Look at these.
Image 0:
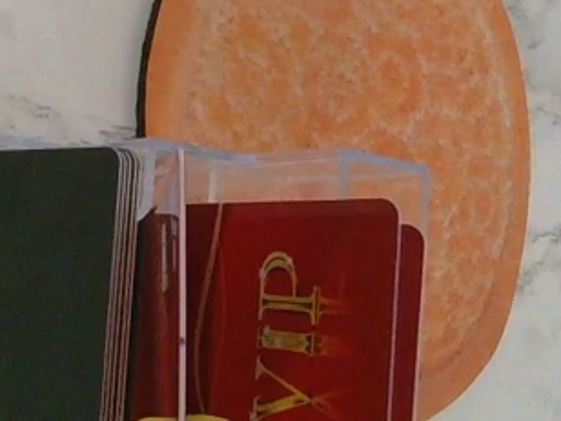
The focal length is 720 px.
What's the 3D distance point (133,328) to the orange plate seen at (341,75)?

17.5 cm

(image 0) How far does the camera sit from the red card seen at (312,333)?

10.6 cm

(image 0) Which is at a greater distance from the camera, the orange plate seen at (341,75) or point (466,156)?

point (466,156)

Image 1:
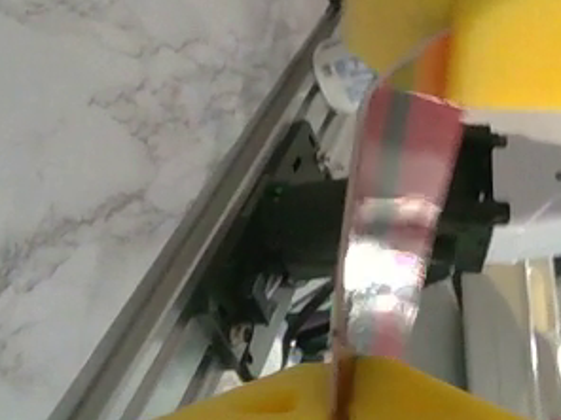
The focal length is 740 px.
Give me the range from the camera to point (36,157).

31.9 cm

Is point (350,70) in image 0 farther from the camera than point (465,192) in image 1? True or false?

false

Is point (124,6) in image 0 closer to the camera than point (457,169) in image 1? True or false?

true

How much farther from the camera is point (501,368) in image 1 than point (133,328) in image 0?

67.8 cm

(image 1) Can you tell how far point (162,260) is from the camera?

38.8 cm

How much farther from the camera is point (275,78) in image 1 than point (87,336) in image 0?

41.7 cm

